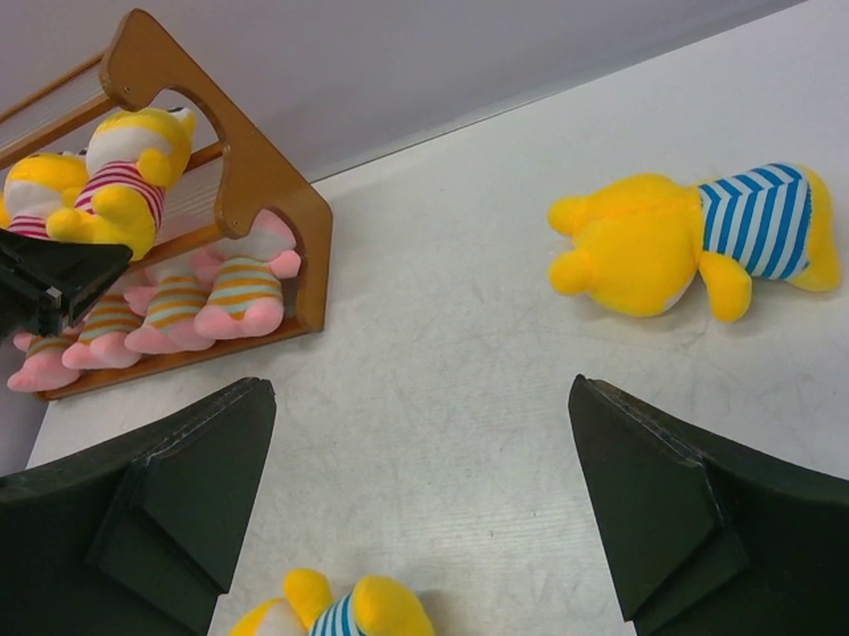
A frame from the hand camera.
<question>If the gripper wants to steer clear of the yellow toy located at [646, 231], which way should it move laterally?
A) right B) left</question>
<answer>B</answer>
<question>Does the gripper have to shift right to be in line with the blue-striped shirt located at [756, 208], which stays put?
A) No B) Yes</question>
<answer>B</answer>
<question>Would the gripper's fingertips pass the blue-striped shirt located at [756, 208] on a forward move of 40 cm?
A) No B) Yes</question>
<answer>B</answer>
